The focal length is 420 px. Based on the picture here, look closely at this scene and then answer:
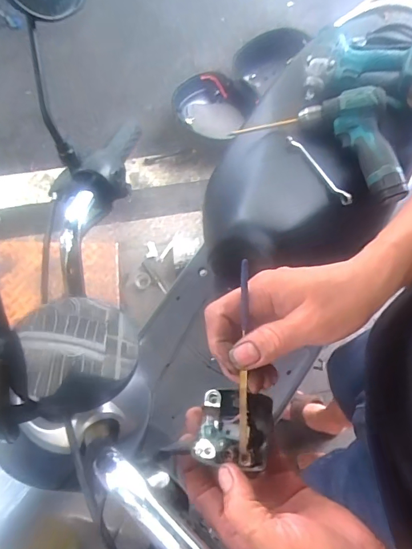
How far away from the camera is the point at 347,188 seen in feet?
2.302

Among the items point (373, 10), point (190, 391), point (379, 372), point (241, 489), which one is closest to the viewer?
point (241, 489)

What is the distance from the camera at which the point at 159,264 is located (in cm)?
145.4

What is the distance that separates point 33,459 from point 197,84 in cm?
153.9

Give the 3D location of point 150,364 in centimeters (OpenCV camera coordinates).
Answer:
(-13.5, 22.0, 102.6)

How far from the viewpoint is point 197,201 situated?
63.57 inches

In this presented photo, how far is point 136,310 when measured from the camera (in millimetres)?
1386

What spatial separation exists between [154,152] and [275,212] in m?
1.073

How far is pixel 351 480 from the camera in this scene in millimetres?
520

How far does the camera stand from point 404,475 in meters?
0.308

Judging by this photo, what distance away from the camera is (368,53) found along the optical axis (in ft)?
2.450

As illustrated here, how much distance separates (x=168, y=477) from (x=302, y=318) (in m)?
0.380

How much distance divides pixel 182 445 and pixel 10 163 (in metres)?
1.709

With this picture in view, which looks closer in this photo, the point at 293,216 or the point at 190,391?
the point at 293,216

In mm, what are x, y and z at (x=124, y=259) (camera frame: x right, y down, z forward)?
(-279, -52, 1437)

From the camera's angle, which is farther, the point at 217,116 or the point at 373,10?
the point at 217,116

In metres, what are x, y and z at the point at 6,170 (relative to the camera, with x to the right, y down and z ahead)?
(-0.825, -0.431, 1.744)

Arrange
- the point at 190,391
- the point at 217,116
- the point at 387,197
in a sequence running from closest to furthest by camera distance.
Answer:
the point at 387,197
the point at 190,391
the point at 217,116

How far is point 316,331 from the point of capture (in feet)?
0.935

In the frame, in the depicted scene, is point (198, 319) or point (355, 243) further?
point (198, 319)

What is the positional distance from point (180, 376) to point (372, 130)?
0.680 metres

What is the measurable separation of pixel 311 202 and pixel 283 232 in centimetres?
6.8

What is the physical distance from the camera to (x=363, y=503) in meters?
0.486
